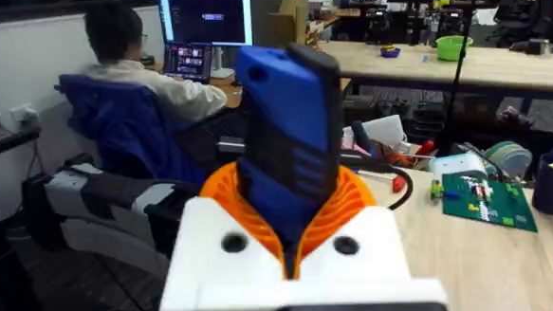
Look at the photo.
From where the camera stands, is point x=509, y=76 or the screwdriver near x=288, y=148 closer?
the screwdriver near x=288, y=148

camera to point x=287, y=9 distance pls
2.35 m

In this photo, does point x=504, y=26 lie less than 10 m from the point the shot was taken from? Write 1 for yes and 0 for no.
1

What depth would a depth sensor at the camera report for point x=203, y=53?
1.92 m

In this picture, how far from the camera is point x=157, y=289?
1.60 m

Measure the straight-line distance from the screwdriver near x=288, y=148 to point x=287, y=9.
2.41 m

